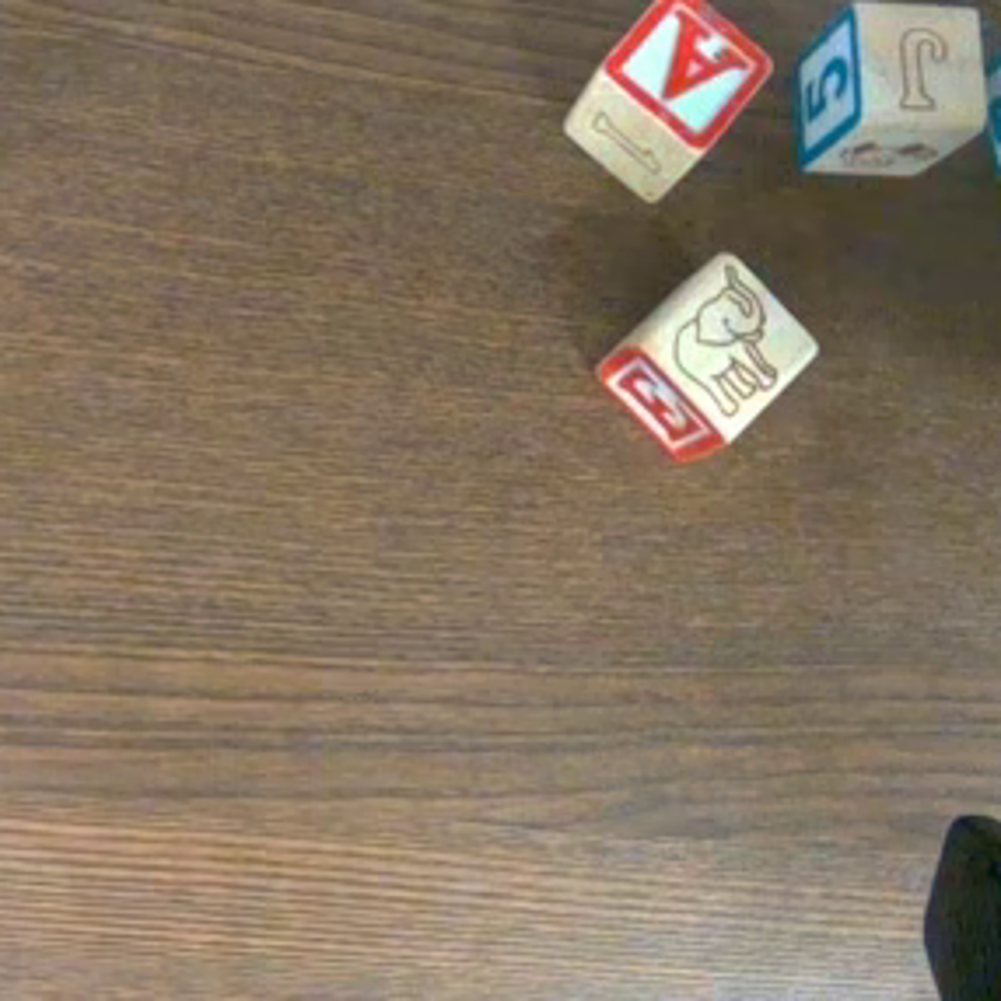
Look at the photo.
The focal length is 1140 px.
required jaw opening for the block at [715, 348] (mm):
40
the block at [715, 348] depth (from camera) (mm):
242
